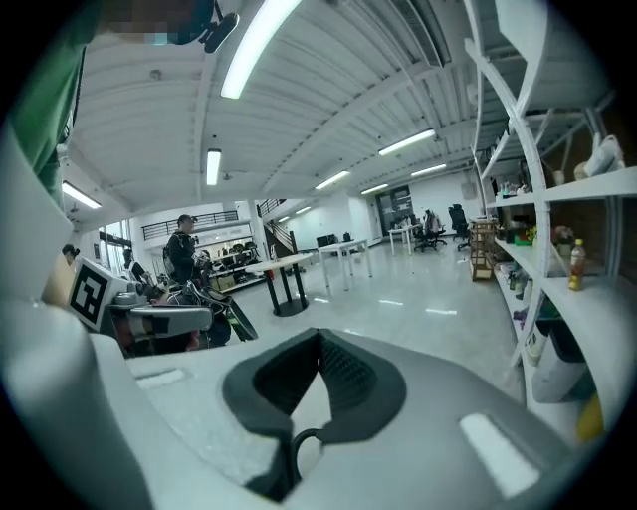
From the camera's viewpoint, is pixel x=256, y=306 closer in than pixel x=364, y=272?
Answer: yes
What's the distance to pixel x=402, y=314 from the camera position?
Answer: 1.45 m
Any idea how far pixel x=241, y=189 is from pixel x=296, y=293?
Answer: 3.47 m
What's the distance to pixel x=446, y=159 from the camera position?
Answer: 3.41 m
